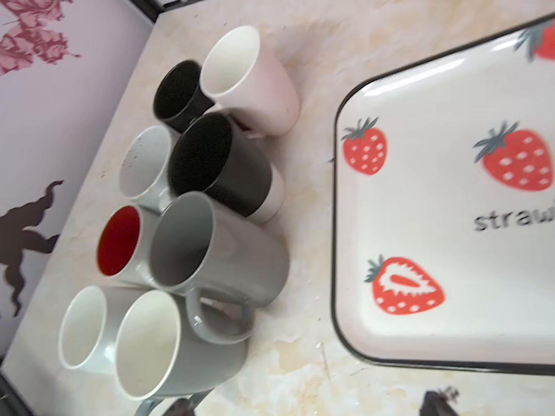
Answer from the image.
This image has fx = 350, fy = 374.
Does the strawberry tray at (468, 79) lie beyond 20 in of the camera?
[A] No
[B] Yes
A
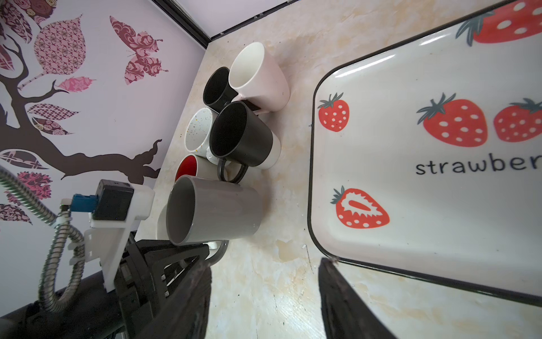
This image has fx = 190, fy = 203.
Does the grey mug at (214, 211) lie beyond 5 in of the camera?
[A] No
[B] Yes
B
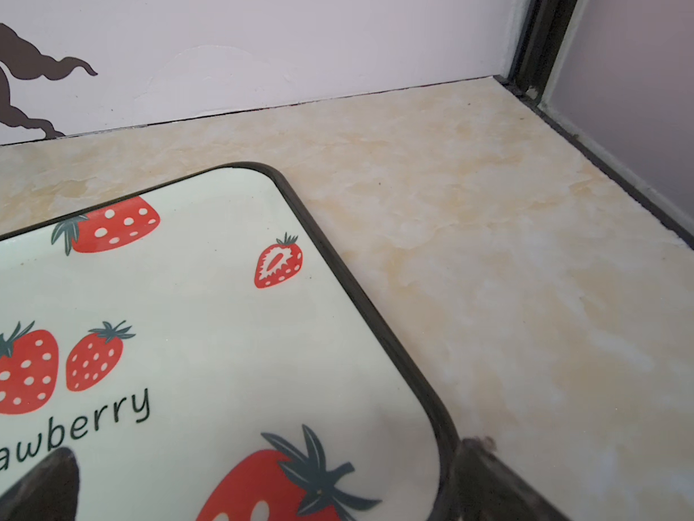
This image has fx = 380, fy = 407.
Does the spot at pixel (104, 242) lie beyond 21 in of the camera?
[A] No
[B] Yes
A
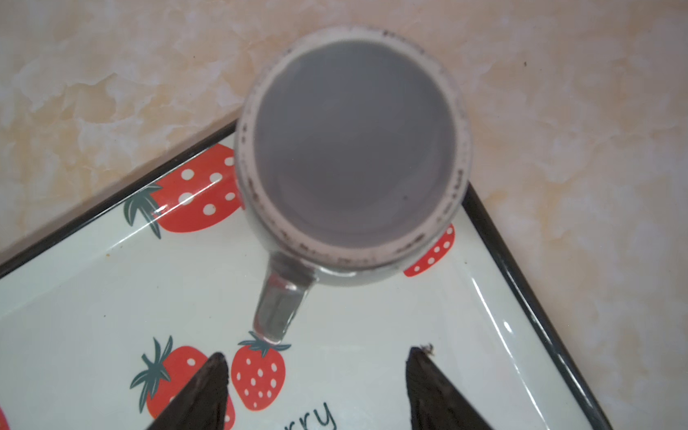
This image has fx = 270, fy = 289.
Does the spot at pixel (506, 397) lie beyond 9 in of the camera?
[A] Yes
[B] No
B
